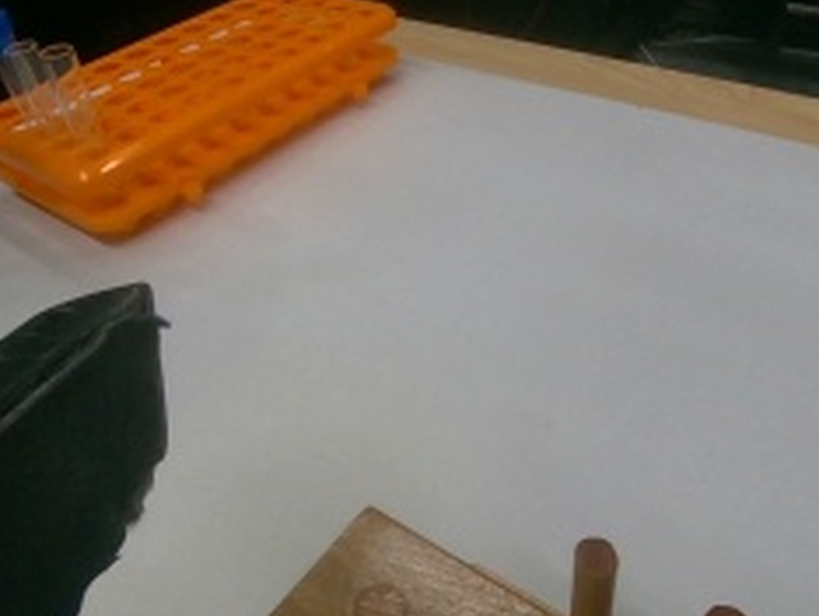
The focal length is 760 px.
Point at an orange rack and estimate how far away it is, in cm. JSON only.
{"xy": [236, 75], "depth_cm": 43.7}
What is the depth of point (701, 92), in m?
0.513
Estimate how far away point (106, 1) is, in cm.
118.7
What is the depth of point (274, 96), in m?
0.451
